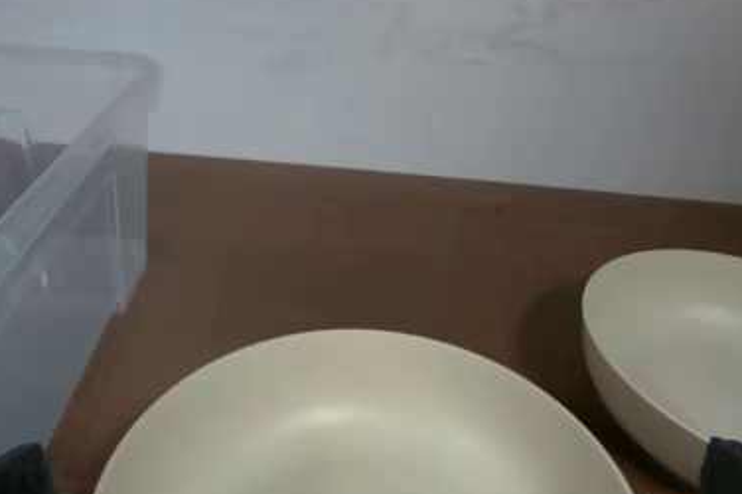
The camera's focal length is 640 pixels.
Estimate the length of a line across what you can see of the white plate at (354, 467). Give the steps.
True size ≈ 20.1 cm
Opposite edges: (107, 466), (612, 466)
Apparent size = 612 - 107 = 505 px
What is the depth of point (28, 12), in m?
0.57
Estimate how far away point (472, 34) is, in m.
0.56
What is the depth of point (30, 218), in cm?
24.2
